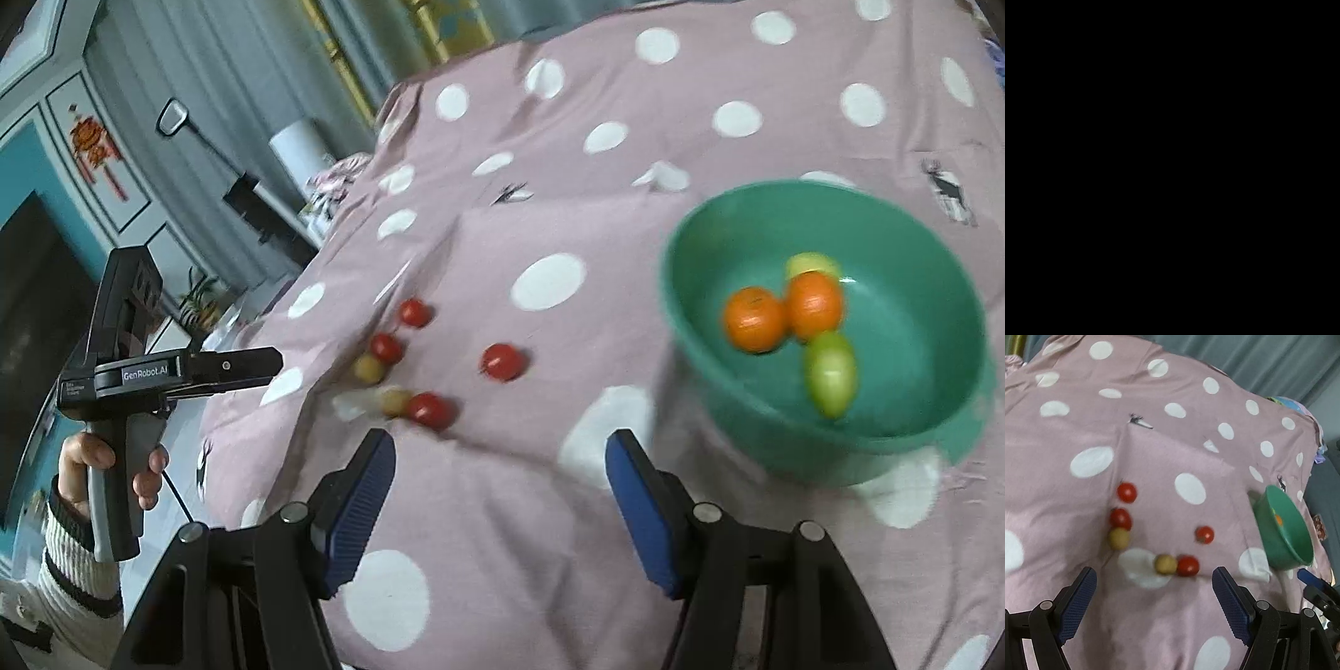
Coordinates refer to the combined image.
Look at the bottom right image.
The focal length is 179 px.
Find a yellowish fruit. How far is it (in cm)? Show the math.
Pixel: (1118, 538)
Edges: (1117, 550), (1120, 527)
Size in pixels = sqrt((1120 - 1117)**2 + (550 - 527)**2) = 23 px
Physical size ~ 2.7 cm
Distance from the camera = focal length * physical size / size in pixels = 179 * 2.7 / 23 = 21.0 cm
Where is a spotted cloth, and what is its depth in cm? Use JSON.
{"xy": [1041, 497], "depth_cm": 19.4}
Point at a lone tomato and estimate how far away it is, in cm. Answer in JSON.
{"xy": [1205, 535], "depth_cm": 25.8}
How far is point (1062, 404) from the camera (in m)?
0.30
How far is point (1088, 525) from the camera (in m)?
0.18
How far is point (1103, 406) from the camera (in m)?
0.35
